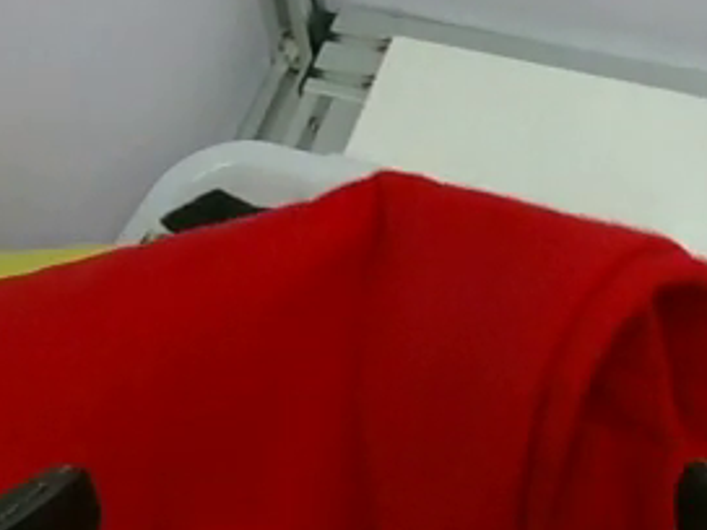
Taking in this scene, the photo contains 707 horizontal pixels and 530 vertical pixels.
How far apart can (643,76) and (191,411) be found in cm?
44.7

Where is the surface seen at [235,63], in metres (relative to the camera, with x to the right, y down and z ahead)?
(-0.067, -0.114, 0.595)

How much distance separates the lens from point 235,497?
0.18 metres

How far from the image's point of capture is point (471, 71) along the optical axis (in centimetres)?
57.6

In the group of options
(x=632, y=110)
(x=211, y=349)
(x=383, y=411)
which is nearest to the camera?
(x=383, y=411)

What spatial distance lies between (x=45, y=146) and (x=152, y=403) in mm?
277

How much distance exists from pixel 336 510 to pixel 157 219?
0.794ft

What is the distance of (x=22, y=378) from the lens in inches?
7.91

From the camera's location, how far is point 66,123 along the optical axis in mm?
449

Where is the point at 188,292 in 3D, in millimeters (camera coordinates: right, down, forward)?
(-31, 5, 193)

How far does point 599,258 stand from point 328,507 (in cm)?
6.6

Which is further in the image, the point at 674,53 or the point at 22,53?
the point at 674,53

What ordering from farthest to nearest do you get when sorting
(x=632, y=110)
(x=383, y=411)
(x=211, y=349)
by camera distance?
(x=632, y=110) → (x=211, y=349) → (x=383, y=411)

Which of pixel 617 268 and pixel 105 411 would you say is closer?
pixel 617 268

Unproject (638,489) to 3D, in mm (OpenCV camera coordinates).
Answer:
(51, 40, 177)

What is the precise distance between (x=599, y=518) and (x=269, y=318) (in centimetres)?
7.0

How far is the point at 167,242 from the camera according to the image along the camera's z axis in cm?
20.7

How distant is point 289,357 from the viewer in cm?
18.5

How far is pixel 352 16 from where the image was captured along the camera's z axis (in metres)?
0.62

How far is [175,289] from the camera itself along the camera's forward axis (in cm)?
19.5

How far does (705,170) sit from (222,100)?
0.880ft

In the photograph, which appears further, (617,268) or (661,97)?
(661,97)

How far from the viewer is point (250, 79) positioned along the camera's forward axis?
2.019 feet
